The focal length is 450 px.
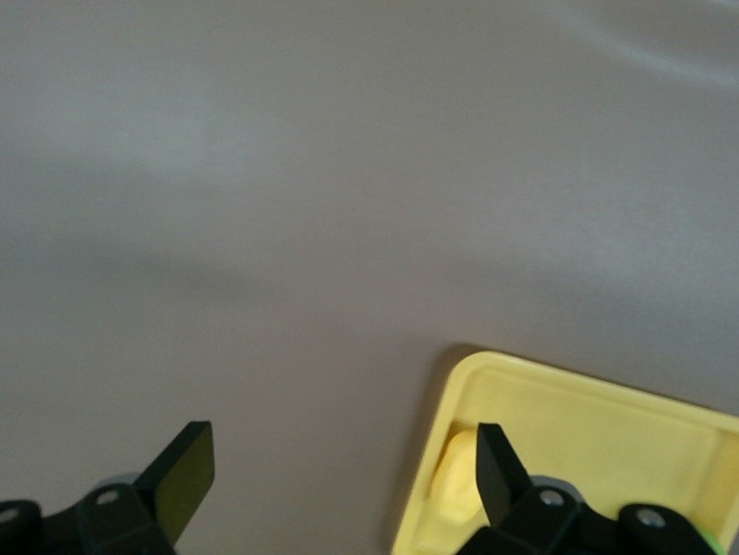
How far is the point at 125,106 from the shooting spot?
42.0 centimetres

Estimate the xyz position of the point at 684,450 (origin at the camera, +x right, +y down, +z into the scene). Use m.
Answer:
(0.318, 0.172, 0.454)

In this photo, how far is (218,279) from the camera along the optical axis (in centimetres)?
44.2

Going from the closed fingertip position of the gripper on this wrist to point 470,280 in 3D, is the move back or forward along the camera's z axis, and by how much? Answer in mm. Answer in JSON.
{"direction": "forward", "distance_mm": 268}

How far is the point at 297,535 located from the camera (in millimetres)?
484

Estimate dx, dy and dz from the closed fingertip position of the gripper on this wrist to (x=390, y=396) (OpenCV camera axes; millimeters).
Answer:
(28, 53, 291)

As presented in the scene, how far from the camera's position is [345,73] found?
408 millimetres

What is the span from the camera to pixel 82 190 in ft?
1.42

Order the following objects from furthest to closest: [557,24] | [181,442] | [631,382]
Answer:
[631,382] → [557,24] → [181,442]

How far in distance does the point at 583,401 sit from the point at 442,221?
0.23 meters

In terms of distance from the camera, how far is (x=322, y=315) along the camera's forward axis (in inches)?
17.48

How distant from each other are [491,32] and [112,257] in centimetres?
41.9

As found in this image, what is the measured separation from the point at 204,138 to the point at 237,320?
17.8 centimetres

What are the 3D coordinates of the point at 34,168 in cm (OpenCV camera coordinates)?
(-33.0, -11.1, 43.2)

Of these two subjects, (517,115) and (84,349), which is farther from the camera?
(84,349)

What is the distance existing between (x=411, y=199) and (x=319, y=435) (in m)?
0.26

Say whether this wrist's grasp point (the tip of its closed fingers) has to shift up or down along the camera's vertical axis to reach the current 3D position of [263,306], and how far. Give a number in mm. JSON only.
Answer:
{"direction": "up", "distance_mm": 38}

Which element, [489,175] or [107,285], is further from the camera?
[107,285]

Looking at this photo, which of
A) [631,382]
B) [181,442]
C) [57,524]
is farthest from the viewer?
[631,382]

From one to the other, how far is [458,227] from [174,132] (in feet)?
0.93

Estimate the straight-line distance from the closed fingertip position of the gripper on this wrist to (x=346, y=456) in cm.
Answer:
32.6

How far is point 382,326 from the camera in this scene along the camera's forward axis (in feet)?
1.46

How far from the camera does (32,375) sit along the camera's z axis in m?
0.47

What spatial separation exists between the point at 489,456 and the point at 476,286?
31.1 centimetres

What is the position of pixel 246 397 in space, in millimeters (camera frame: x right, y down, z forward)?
(-131, 118, 461)

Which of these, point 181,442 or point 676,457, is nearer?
point 181,442

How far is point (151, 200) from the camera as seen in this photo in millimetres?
433
